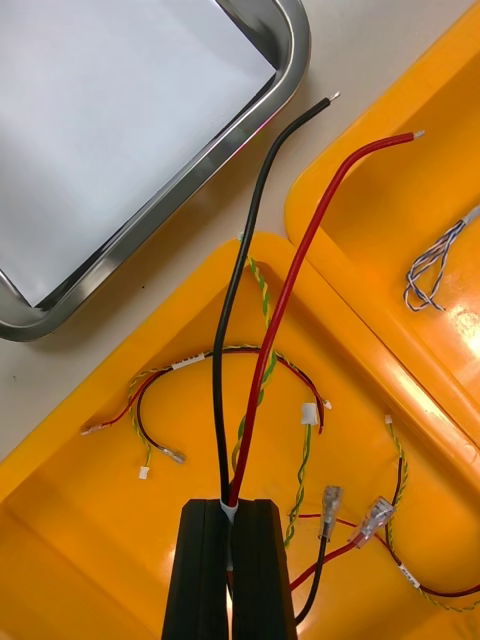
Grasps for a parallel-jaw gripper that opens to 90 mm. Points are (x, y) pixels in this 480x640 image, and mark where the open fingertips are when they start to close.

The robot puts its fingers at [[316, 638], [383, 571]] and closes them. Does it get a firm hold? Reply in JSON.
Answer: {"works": false, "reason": "misses"}

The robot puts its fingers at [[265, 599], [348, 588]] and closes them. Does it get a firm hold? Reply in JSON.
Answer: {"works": true}

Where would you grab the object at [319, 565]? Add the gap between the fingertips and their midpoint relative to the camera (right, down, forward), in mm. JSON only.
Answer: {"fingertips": [[301, 560], [333, 571]], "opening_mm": 26, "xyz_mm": [66, 189, 300]}

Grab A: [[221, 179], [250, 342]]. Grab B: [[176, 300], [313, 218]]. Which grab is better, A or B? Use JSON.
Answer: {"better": "A", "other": "blocked"}

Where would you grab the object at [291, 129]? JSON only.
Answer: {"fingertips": [[216, 332], [272, 182]]}

